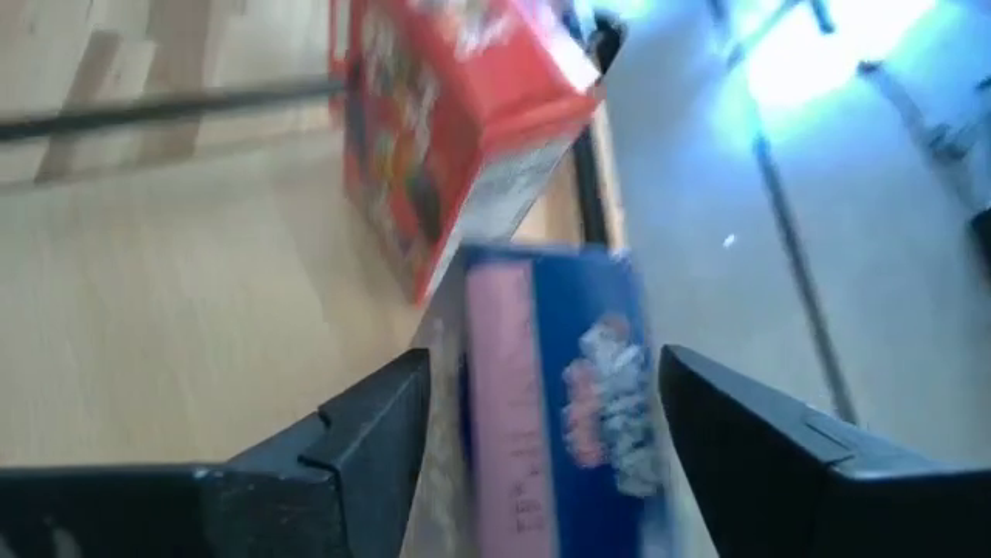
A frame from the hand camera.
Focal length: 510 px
Measured along the approach axis, the fingertips are short of the red cardboard box at (469, 106) by 3.7 cm.
From the hand's current position, the red cardboard box at (469, 106) is to the left.
In gripper coordinates, the vertical delta from the gripper's pointing axis to the red cardboard box at (469, 106) is 5.2 cm up.
